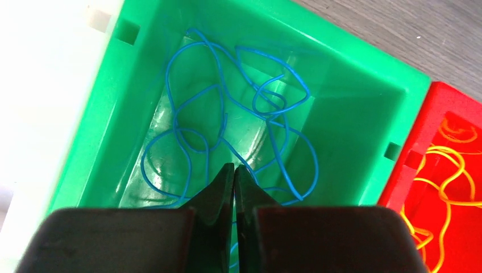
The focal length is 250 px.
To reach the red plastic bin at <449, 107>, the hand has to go right.
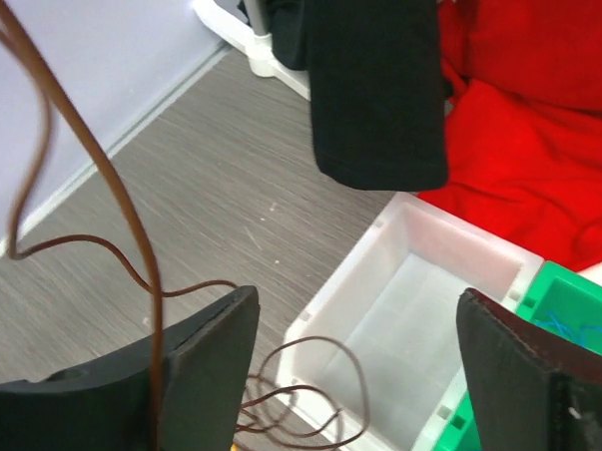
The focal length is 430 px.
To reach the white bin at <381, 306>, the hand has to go right.
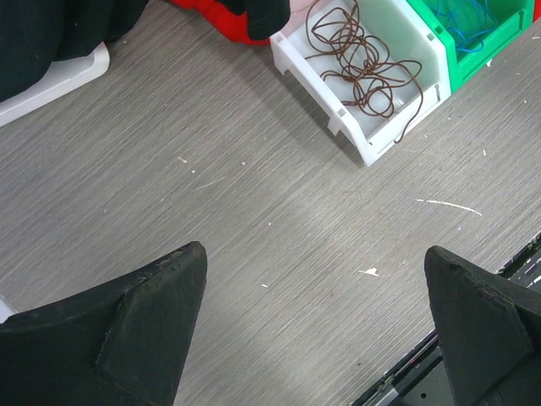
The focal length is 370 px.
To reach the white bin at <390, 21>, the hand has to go right.
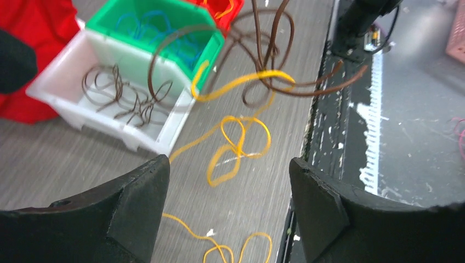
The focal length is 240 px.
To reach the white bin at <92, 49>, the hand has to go left.
